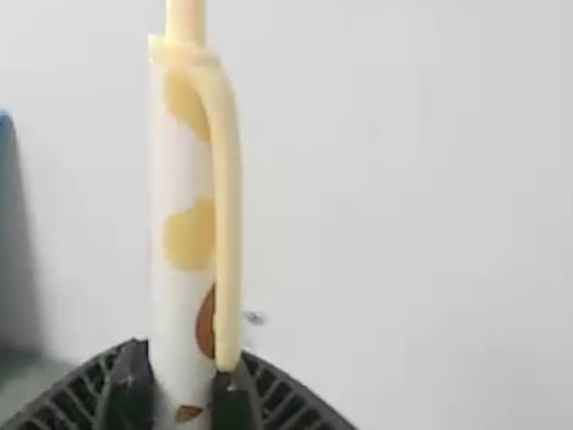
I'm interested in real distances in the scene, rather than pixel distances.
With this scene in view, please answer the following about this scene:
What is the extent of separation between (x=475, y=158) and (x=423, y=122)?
4.0cm

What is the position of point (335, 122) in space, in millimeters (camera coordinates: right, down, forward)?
(33, -64, 517)

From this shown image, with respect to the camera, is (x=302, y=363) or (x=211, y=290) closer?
(x=211, y=290)

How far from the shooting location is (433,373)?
555 millimetres

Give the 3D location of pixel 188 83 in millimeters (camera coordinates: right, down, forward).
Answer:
(-15, -20, 110)

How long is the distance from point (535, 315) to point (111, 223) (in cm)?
34.6

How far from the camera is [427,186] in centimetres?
51.0

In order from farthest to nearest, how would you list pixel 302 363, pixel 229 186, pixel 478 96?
pixel 302 363 → pixel 478 96 → pixel 229 186

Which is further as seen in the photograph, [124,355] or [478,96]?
[478,96]

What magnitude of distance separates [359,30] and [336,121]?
6.3cm

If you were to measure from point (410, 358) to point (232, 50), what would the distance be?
26.1cm

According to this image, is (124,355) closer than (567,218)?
Yes

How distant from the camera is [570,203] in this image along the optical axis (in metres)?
0.48

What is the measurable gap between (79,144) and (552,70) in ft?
1.22

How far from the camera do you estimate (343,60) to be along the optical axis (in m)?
0.50

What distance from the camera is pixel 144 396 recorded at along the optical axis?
0.12 meters

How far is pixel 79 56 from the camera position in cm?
59.4

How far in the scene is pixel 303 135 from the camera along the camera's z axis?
530 mm

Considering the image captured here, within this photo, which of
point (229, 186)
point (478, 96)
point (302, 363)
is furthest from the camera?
point (302, 363)

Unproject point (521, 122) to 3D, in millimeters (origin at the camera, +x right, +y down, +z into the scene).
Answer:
(144, -57, 472)

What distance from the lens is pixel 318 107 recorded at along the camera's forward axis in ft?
1.70

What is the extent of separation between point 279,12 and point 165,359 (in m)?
0.42

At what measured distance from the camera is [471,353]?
1.767 feet
